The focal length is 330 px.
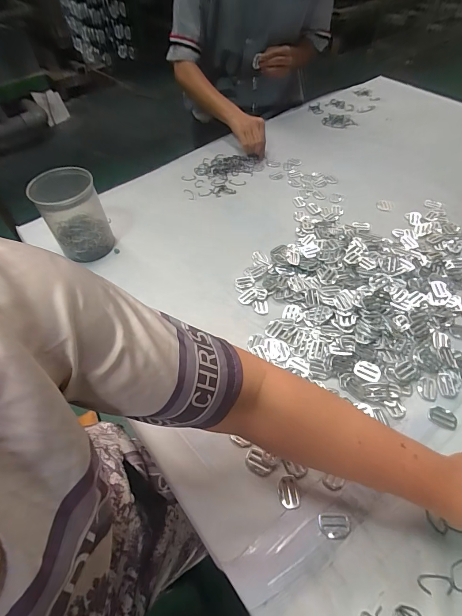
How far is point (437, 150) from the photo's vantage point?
0.783 metres

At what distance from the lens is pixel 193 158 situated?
0.823 meters

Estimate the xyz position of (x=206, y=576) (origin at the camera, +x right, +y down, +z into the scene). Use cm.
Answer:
(-6.3, 69.4, 84.8)

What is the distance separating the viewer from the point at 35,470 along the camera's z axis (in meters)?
0.194

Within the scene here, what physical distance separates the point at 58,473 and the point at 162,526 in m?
0.291

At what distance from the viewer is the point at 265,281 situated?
0.578 meters

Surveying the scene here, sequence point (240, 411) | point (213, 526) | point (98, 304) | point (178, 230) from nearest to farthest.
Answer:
1. point (98, 304)
2. point (240, 411)
3. point (213, 526)
4. point (178, 230)

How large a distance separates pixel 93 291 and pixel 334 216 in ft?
1.912

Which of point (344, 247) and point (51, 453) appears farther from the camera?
point (344, 247)

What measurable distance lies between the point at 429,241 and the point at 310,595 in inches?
23.33

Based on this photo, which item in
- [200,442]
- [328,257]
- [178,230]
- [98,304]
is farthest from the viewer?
[178,230]

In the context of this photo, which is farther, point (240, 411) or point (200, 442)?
point (200, 442)

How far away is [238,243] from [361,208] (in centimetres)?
27.5

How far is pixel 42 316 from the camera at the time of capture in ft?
0.607

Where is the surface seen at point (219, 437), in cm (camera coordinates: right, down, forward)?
(-1.5, 16.5, 41.7)

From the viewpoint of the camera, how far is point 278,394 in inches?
11.79

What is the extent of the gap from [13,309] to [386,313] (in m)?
0.485

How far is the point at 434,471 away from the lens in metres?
0.304

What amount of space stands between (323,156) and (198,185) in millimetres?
334

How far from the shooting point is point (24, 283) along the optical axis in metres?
0.183

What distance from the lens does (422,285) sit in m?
0.550

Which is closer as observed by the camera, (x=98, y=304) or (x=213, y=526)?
(x=98, y=304)

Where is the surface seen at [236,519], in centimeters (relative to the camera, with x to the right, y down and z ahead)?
(0.6, 23.8, 36.9)
